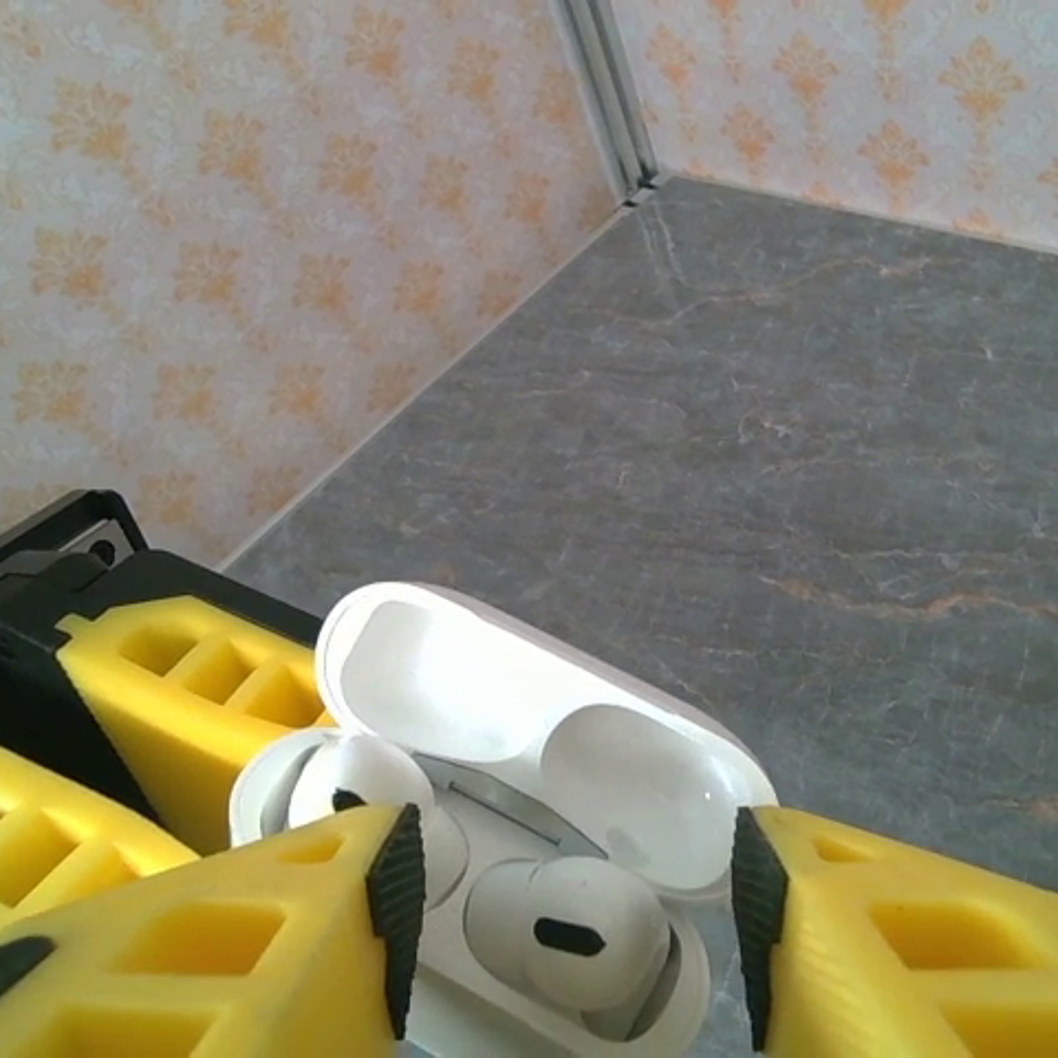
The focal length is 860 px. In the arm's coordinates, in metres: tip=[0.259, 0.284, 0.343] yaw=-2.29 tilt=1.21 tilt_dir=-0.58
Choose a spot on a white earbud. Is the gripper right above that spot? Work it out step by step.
White earbud: pixel (571, 931)
Going straight down, the gripper lands at: (586, 855)
Gap right in the image ≈ -0.001 m
Gap up in the image ≈ -0.008 m
Image right, in the arm's axes = (cos(yaw), sin(yaw)) = (cos(-2.29), sin(-2.29)) = (-0.659, -0.752)
Image up, in the arm's axes = (-sin(yaw), cos(yaw)) = (0.752, -0.659)
Move = gap right × image right + gap up × image up = -0.001 × (-0.659, -0.752) + (-0.008) × (0.752, -0.659) = (-0.005, 0.006) m
New position = tip + move = (0.259, 0.284) + (-0.005, 0.006) = (0.254, 0.290) m
Length of the move = √((-0.005)² + 0.006²) = 0.008 m
Lined up (within 0.02 m)? 0.008 < 0.02, so yes
